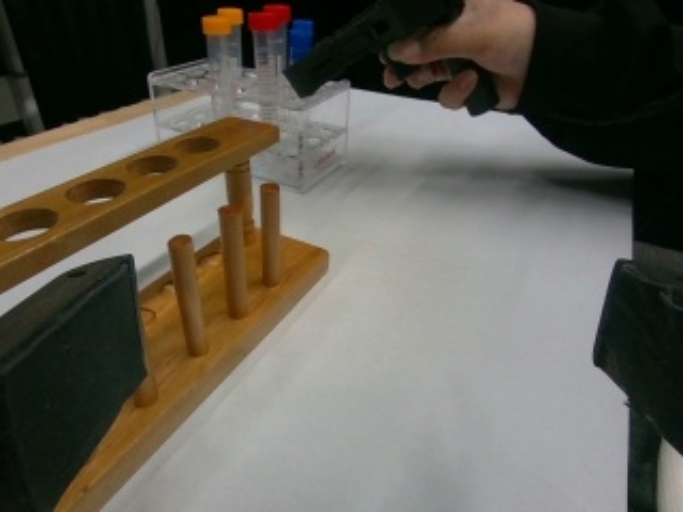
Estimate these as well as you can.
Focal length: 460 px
Operator: So how far away from us is pixel (x=530, y=24) in this picture?
Robot: 12 in
Operator: What's the range from the camera to pixel (x=191, y=33)?
Robot: 57 in
Operator: depth from camera for pixel (x=180, y=186)
Robot: 8 in
Operator: From this vantage point, how far off is pixel (x=483, y=118)?
Robot: 22 in
Operator: Pixel (x=263, y=301) and pixel (x=35, y=62): how much farther off is the second one?
Robot: 71 in
Operator: dist pixel (x=133, y=26) to pixel (x=180, y=186)?
Robot: 107 in
Operator: What distance is pixel (x=133, y=26) from the camera at?
Robot: 95 in
